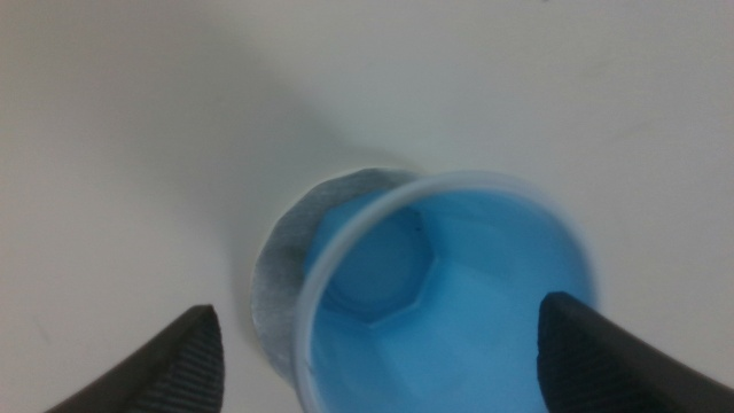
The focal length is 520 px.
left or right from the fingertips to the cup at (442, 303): right
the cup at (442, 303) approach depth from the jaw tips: 7.6 cm
